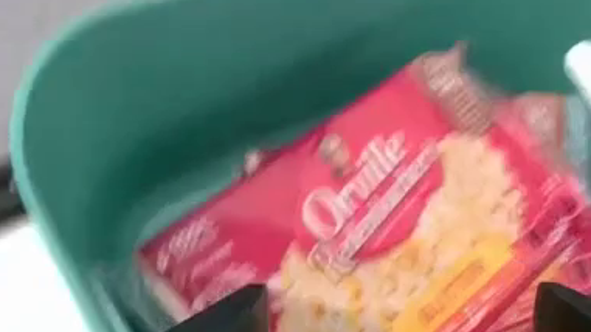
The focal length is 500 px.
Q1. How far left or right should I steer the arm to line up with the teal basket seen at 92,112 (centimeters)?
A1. left 9.3 cm

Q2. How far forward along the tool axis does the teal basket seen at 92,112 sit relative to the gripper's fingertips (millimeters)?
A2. 61 mm

